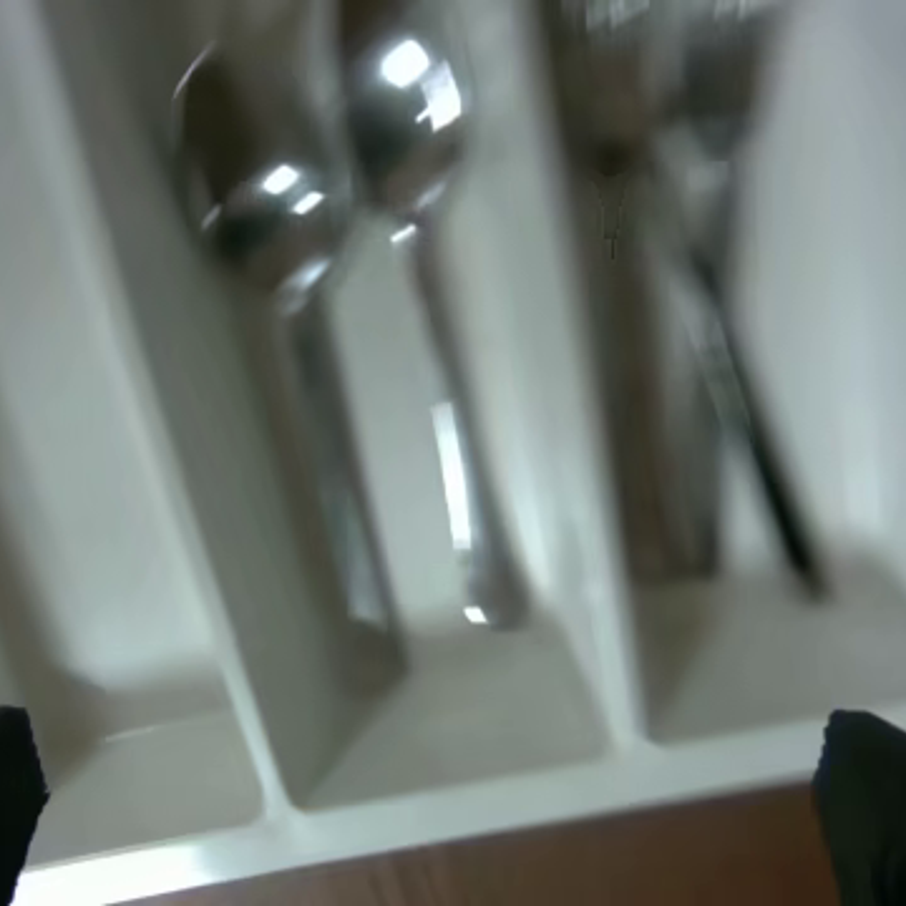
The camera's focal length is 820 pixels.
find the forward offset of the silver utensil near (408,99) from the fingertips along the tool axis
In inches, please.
7
